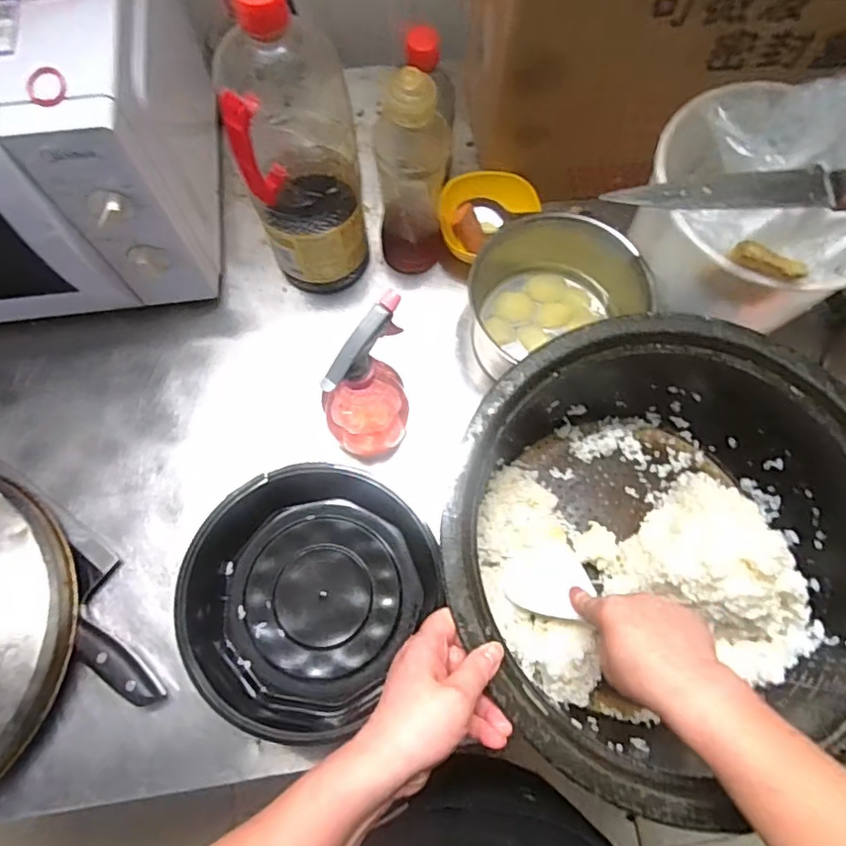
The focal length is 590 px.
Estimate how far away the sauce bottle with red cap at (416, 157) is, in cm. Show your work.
Edge pixels: (411, 65), (411, 274)
Real span ~ 20.5 cm
Span in pixels = 274 - 65 = 209 px
Distance = focal length * real span / span in pixels = 590 * 20.5 / 209 = 57.9 cm
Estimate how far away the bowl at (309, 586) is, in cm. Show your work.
Edge pixels: (308, 462), (308, 745)
Real span ~ 25.7 cm
Span in pixels = 745 - 462 = 283 px
Distance = focal length * real span / span in pixels = 590 * 25.7 / 283 = 53.6 cm
